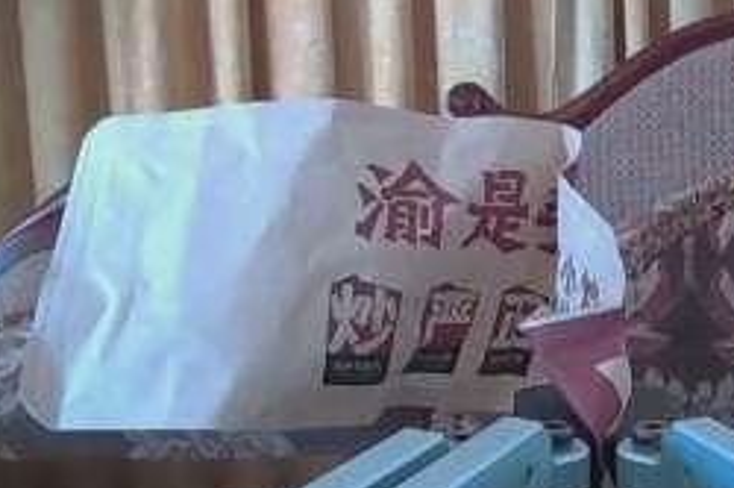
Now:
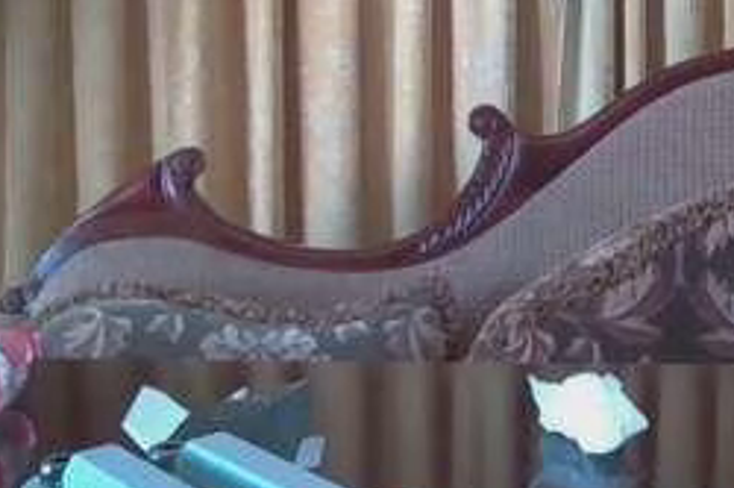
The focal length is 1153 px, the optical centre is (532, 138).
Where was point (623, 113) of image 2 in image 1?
[623, 85]
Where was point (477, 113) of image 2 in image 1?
[456, 91]
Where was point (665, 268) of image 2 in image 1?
[672, 266]
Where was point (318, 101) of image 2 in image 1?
[289, 80]
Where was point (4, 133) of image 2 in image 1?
out of view
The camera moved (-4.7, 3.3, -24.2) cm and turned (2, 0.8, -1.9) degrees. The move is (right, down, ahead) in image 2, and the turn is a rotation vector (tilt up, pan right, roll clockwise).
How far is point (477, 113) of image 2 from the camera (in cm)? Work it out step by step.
In image 1: (456, 91)
Lens distortion: small
With the camera's turn undone = (456, 91) rotated by (-2, -0.8, 1.9) degrees = (441, 128)
Parallax in x = 441 - 477 = -36 px
Pixels from centre = 441 - 532 = -91 px
Depth = (focal length · move right - pixels from centre · move ahead) / parallax = (1153 · (-4.7) - (-91) · (-24.2)) / (-36) = (-5419.1 - 2202.2) / (-36) = -7621.3 / (-36) = 211.7 cm
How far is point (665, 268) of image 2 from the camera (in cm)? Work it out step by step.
In image 1: (672, 266)
Lens distortion: small
With the camera's turn undone = (672, 266) rotated by (-2, -0.8, 1.9) degrees = (651, 311)
Parallax in y = 311 - 268 = 43 px
Pixels from centre = 311 - 138 = 173 px
Depth = (focal length · move down - pixels from centre · move ahead) / parallax = (1153 · 3.3 - 173 · (-24.2)) / 43 = (3804.9 - (-4186.6)) / 43 = 7991.5 / 43 = 185.8 cm
